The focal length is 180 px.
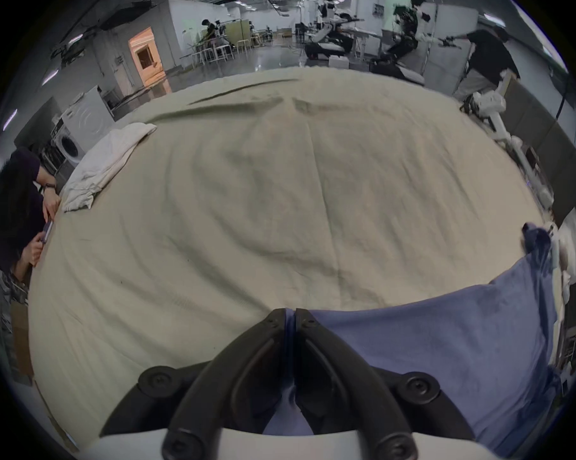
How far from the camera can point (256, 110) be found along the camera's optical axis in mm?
304

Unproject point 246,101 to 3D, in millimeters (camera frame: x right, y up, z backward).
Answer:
(-97, 299, -342)

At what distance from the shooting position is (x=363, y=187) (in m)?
0.203

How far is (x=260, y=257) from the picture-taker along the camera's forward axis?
166 millimetres

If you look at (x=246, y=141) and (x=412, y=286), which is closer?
(x=412, y=286)

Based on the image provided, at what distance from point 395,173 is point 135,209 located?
0.382 m

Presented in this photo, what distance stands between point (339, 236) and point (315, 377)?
0.131 metres

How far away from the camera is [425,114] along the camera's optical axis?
1.095 ft

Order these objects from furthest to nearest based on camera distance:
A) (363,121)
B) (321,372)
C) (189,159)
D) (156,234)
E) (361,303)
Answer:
(363,121) > (189,159) > (156,234) > (361,303) > (321,372)

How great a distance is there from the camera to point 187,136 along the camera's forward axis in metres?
0.285

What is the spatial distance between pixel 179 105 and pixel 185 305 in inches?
22.95

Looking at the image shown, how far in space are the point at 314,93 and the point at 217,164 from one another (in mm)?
312

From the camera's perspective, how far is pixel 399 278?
0.494ft

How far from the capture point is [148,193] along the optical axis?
0.219 m

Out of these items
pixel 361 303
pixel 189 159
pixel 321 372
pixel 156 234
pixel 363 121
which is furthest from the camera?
pixel 363 121

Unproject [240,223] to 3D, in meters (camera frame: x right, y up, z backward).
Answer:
(-0.050, 0.007, -0.184)

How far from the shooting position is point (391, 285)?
0.148 metres

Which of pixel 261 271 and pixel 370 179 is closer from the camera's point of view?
pixel 261 271

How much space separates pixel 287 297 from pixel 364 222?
0.363ft

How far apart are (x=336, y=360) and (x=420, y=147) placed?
0.362 metres

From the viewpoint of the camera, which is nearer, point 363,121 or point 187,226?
point 187,226

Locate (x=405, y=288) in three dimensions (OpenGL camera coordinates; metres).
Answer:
(0.114, -0.057, -0.145)

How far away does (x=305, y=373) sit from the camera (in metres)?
0.075
